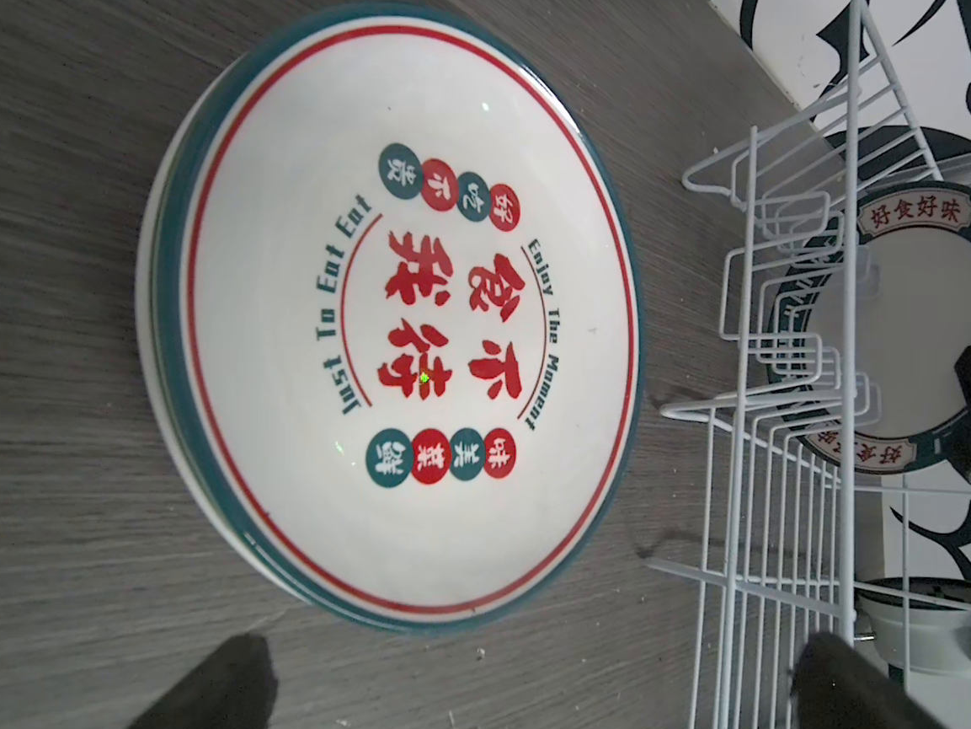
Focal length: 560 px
Question: what's the forward distance to the top plate at (391, 329) from the fingertips along the approach axis
Give it in cm. Just the number.
Answer: 12

Question: Verify: TCP axis passes within 3 centimeters of the top plate at (391, 329).
Answer: Nope

